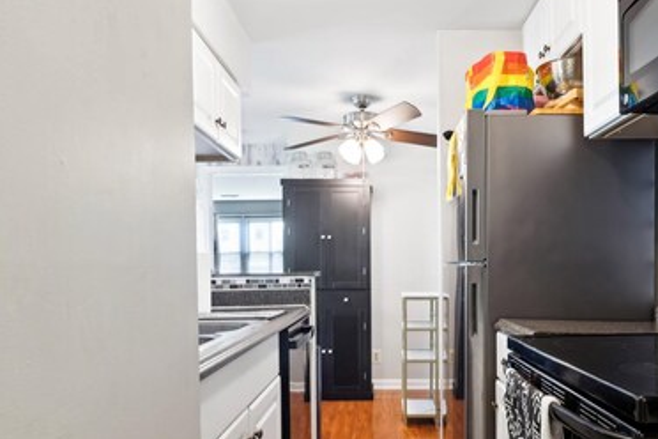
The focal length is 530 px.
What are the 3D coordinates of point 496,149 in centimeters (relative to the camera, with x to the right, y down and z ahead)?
(61, -25, 191)

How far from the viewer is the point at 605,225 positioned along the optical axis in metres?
1.83

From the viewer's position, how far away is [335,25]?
2997 millimetres

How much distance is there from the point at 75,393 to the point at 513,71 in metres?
1.91

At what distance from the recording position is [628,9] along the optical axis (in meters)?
1.37

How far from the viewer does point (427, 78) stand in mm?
3763

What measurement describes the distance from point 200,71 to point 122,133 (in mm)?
1708

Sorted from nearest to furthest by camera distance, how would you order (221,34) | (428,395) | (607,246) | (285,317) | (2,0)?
(2,0) → (607,246) → (285,317) → (221,34) → (428,395)

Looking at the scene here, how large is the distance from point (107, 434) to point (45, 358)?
152mm

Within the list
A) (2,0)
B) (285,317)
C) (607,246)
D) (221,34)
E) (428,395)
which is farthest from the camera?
(428,395)

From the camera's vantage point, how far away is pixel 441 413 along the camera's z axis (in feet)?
9.07

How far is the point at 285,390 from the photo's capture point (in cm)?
212

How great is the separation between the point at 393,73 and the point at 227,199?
8.06ft

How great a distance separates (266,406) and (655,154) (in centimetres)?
165

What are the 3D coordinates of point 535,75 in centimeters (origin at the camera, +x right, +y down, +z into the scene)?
(91, -63, 233)

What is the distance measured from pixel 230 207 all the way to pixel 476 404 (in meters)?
3.96

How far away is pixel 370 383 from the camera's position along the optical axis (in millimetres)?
4523

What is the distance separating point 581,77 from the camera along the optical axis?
204 cm

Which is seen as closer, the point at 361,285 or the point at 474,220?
the point at 474,220

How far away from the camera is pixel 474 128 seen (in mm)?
1952

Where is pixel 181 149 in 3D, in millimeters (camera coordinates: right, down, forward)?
(-232, -108, 915)

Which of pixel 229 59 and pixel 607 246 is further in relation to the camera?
pixel 229 59
